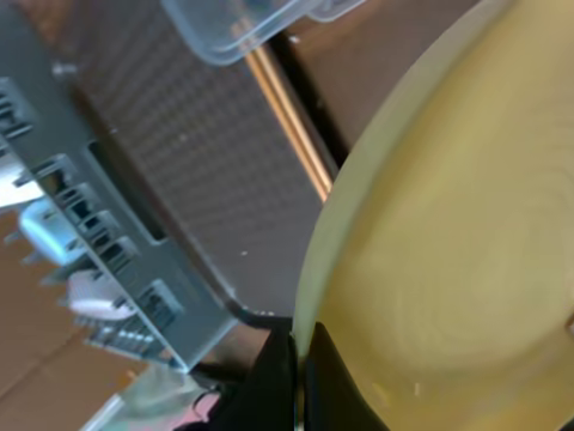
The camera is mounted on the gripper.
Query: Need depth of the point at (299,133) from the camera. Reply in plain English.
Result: The camera is separated from the point at (299,133) by 30 cm.
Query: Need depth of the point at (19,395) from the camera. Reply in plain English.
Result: The camera is separated from the point at (19,395) by 95 cm.
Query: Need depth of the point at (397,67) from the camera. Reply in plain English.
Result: The camera is separated from the point at (397,67) by 23 cm.
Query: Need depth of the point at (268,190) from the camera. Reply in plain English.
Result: The camera is separated from the point at (268,190) by 36 cm.
